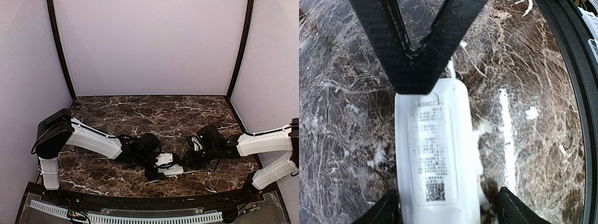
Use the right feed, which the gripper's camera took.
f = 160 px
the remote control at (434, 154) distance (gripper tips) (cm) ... 3
